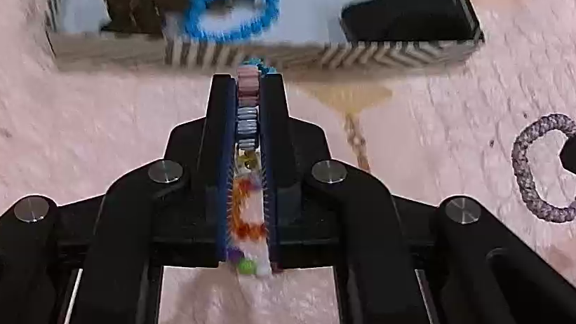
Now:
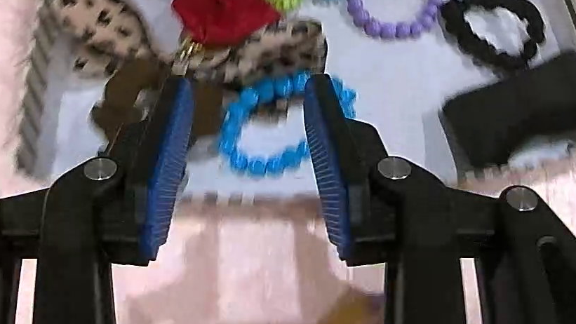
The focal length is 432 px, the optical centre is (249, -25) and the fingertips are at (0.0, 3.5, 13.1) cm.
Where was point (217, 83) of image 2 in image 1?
out of view
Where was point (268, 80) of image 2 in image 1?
out of view
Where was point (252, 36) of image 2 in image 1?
out of view
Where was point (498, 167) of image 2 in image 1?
[380, 42]
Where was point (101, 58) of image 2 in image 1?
out of view
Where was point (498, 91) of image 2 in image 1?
[381, 4]
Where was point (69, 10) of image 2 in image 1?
out of view
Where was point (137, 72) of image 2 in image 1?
out of view
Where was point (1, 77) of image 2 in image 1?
out of view
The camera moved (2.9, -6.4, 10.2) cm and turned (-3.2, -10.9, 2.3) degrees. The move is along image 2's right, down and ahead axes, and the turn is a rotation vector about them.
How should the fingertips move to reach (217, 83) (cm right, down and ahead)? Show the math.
Match in image 1: out of view, so can't triangulate
Depth by eye: about 20.7 cm
Right of the camera = (x - centre x) * depth / focal length = (217 - 249) * 20.7 / 432 = -1.5 cm
Down from the camera = (y - centre y) * depth / focal length = (83 - (-25)) * 20.7 / 432 = 5.2 cm
Offset = (right, down, depth) - fingertips = (-1.5, 5.2, 20.7) - (0.0, 3.5, 13.1) = (-1.5, 1.7, 7.6) cm
Between the fingers? no
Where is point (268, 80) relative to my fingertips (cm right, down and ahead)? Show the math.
Match in image 1: out of view, so can't triangulate
Depth by eye: about 20.9 cm
Right of the camera = (x - centre x) * depth / focal length = (268 - 249) * 20.9 / 432 = 0.9 cm
Down from the camera = (y - centre y) * depth / focal length = (80 - (-25)) * 20.9 / 432 = 5.1 cm
Offset = (right, down, depth) - fingertips = (0.9, 5.1, 20.9) - (0.0, 3.5, 13.1) = (0.9, 1.6, 7.8) cm
Between the fingers? no
